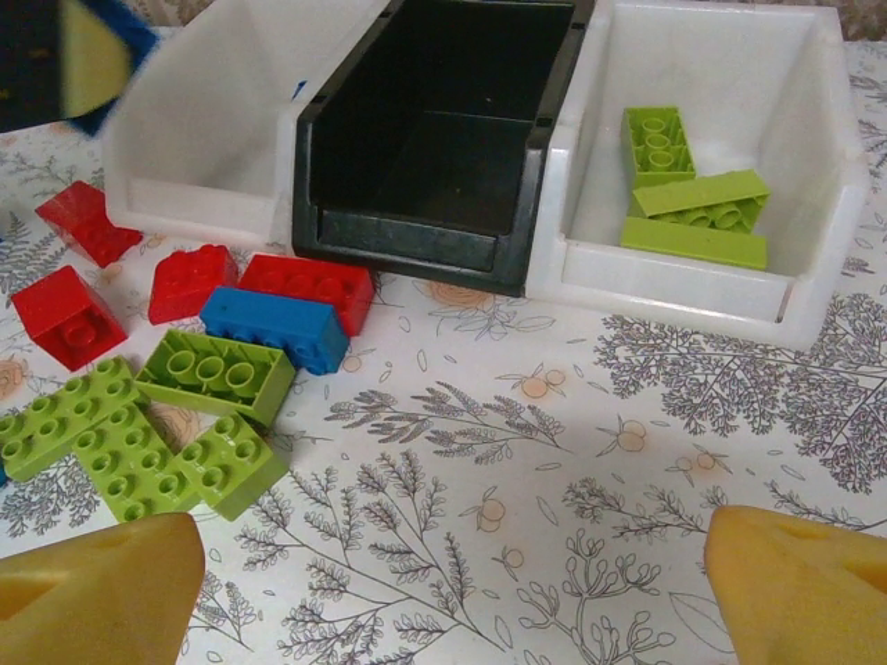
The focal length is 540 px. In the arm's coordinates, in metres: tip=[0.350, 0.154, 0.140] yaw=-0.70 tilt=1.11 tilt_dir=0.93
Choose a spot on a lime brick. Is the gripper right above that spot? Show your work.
Lime brick: at (229, 463)
Spot straight below the gripper: (489, 648)
Error right in the image ≈ -0.102 m
Error up in the image ≈ 0.066 m
Image right, in the arm's axes = (cos(yaw), sin(yaw)) = (cos(-0.70), sin(-0.70)) = (0.765, -0.644)
Image up, in the arm's axes = (-sin(yaw), cos(yaw)) = (0.644, 0.765)
Move = error right × image right + error up × image up = -0.102 × (0.765, -0.644) + 0.066 × (0.644, 0.765) = (-0.036, 0.116) m
Goal = tip + move = (0.350, 0.154) + (-0.036, 0.116) = (0.314, 0.270) m
Length of the move = √((-0.036)² + 0.116²) = 0.121 m
Lined up (within 0.02 m)? 0.121 ≥ 0.02, so no
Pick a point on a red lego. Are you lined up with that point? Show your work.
Red lego: at (337, 284)
Spot straight below the gripper: (489, 648)
Error right in the image ≈ -0.066 m
Error up in the image ≈ 0.156 m
Image right, in the arm's axes = (cos(yaw), sin(yaw)) = (cos(-0.70), sin(-0.70)) = (0.765, -0.644)
Image up, in the arm's axes = (-sin(yaw), cos(yaw)) = (0.644, 0.765)
Move = error right × image right + error up × image up = -0.066 × (0.765, -0.644) + 0.156 × (0.644, 0.765) = (0.050, 0.162) m
Goal = tip + move = (0.350, 0.154) + (0.050, 0.162) = (0.400, 0.316) m
Length of the move = √(0.050² + 0.162²) = 0.170 m
Lined up (within 0.02 m)? 0.170 ≥ 0.02, so no
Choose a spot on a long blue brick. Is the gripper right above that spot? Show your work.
Long blue brick: at (302, 329)
Spot straight below the gripper: (489, 648)
Error right in the image ≈ -0.075 m
Error up in the image ≈ 0.122 m
Image right, in the arm's axes = (cos(yaw), sin(yaw)) = (cos(-0.70), sin(-0.70)) = (0.765, -0.644)
Image up, in the arm's axes = (-sin(yaw), cos(yaw)) = (0.644, 0.765)
Move = error right × image right + error up × image up = -0.075 × (0.765, -0.644) + 0.122 × (0.644, 0.765) = (0.021, 0.142) m
Goal = tip + move = (0.350, 0.154) + (0.021, 0.142) = (0.371, 0.296) m
Length of the move = √(0.021² + 0.142²) = 0.144 m
Lined up (within 0.02 m)? 0.144 ≥ 0.02, so no
